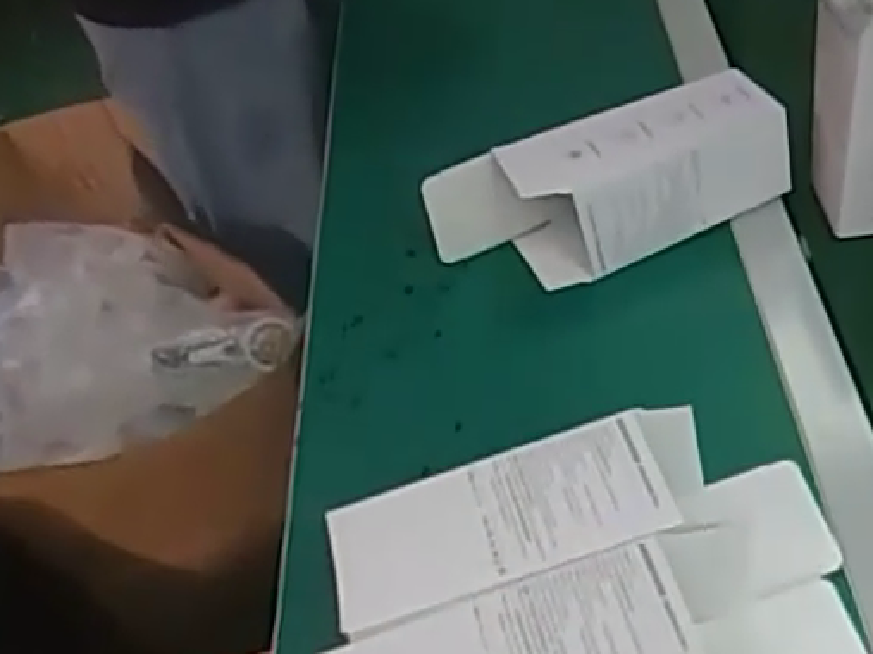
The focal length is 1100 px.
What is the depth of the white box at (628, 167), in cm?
77.2
